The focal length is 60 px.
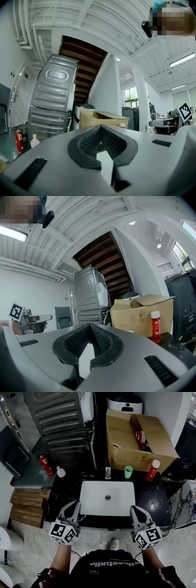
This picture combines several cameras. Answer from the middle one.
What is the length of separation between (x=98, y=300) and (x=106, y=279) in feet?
4.31

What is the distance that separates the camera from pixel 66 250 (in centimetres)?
111.7

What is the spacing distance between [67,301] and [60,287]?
72.2 centimetres

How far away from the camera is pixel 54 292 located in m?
1.89

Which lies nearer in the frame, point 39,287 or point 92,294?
point 92,294

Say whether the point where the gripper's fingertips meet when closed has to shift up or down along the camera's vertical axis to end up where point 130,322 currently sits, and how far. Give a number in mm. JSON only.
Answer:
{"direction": "down", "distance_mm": 168}

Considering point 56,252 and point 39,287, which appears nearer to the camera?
point 56,252

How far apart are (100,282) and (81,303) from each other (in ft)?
1.70

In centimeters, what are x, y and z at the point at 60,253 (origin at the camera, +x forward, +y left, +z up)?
(130.3, 108.7, 123.1)

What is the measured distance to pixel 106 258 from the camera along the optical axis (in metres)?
1.57

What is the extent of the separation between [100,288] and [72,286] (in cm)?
224.0

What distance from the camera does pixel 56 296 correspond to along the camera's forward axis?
6.332 feet

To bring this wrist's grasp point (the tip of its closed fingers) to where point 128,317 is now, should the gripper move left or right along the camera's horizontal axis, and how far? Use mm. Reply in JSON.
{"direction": "right", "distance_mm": 254}

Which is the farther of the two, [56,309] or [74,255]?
[56,309]

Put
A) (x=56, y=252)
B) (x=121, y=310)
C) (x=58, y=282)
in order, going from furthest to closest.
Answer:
(x=58, y=282)
(x=56, y=252)
(x=121, y=310)

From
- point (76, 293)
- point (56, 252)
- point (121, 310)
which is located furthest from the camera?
point (56, 252)

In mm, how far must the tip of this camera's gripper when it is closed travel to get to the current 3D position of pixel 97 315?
778

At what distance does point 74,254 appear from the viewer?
4.336ft

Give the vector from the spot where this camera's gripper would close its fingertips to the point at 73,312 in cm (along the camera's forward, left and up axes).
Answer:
(227.3, 105.8, -76.6)

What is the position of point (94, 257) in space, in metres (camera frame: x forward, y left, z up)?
(1.523, 0.079, 1.082)

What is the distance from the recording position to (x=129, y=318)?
0.41m

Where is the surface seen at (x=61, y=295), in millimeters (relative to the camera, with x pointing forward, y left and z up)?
(2147, 1527, -74)

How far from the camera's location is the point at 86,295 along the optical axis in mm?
980

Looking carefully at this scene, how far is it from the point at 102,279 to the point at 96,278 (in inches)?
12.03

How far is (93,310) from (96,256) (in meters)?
1.49

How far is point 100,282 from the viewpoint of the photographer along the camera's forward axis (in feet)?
3.62

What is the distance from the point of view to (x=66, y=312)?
1.98 m
